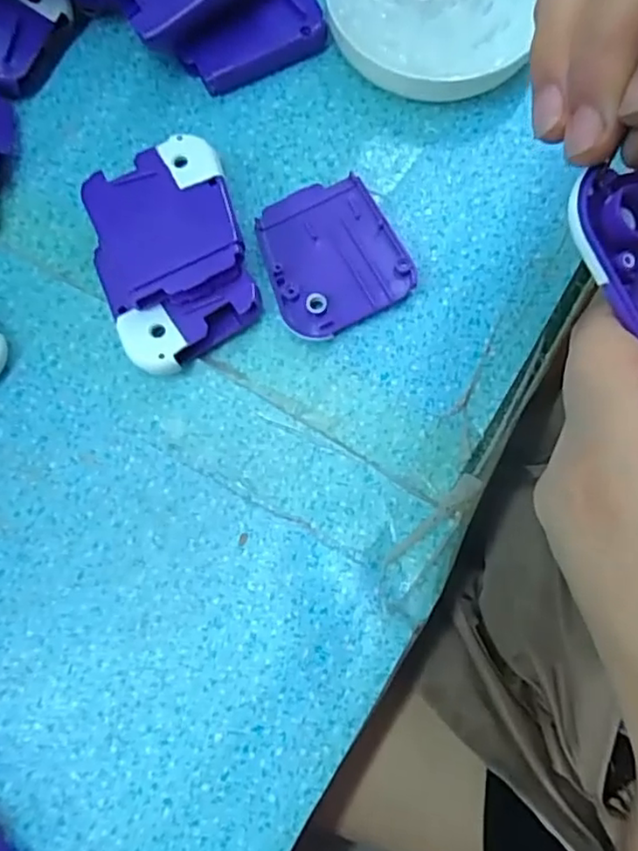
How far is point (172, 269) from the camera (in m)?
0.22
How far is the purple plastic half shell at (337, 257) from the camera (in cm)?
24.0
